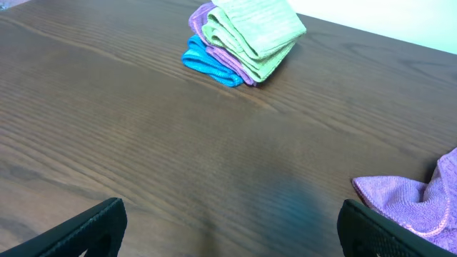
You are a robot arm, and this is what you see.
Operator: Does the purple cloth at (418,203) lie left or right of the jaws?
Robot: For the purple cloth at (418,203), it's right.
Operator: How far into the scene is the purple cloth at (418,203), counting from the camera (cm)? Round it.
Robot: Roughly 20 cm from the viewpoint.
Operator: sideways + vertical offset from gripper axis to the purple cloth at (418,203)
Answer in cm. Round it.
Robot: You'd move 17 cm right and 8 cm down.
